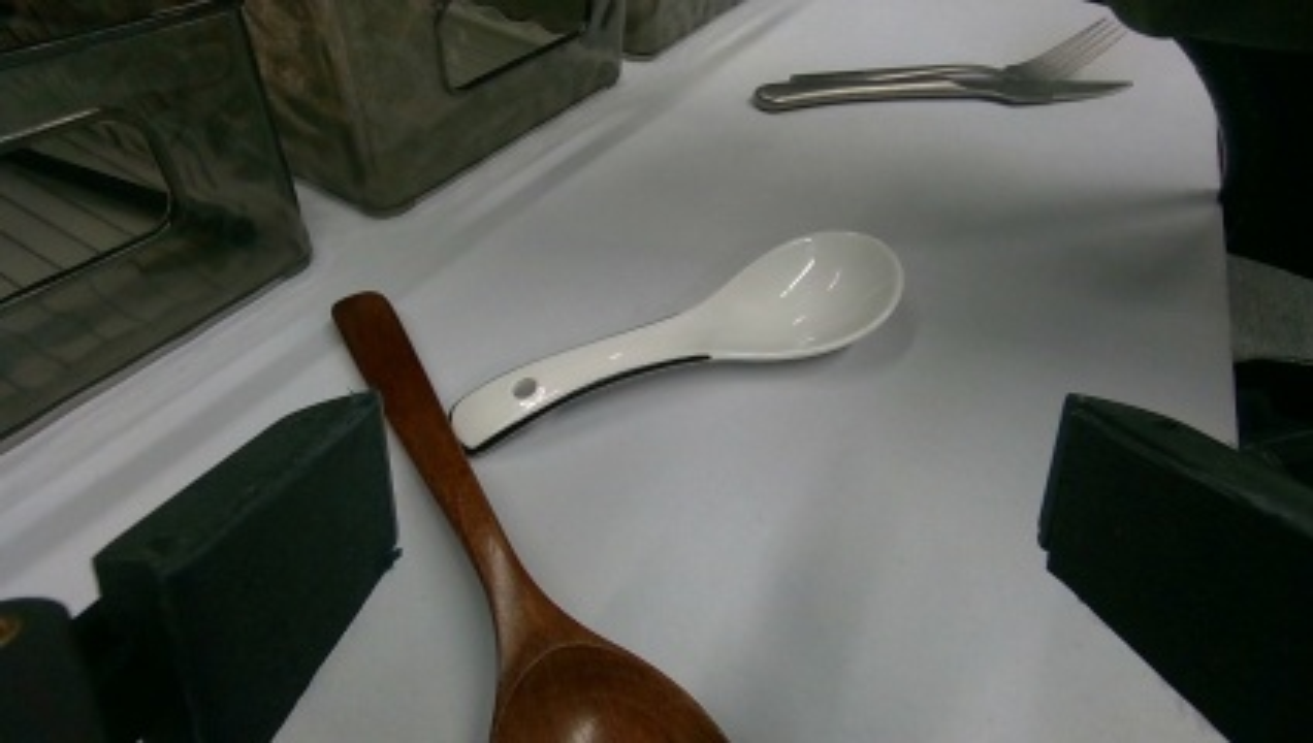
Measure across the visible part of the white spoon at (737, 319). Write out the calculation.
Physical span ≈ 13.3 cm
Endpoints: (453, 414), (899, 266)
Span in pixels = sqrt((899 - 453)^2 + (414 - 266)^2) = 470 px
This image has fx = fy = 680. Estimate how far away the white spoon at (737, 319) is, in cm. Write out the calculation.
Depth = focal length * physical span / span in pixels = 680 * 13.3 / 470 = 19.2 cm
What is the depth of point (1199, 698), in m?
0.062
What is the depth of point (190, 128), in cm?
15.7
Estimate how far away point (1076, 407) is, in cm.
7.4
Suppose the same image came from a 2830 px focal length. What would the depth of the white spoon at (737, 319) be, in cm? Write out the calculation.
Depth = focal length * physical span / span in pixels = 2830 * 13.3 / 470 = 80.1 cm
